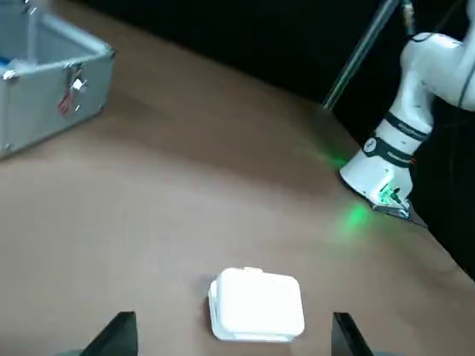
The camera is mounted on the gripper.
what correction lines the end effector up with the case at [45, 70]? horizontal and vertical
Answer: Left 0.26 meters and up 0.19 meters
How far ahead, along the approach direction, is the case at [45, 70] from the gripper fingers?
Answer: 0.28 meters
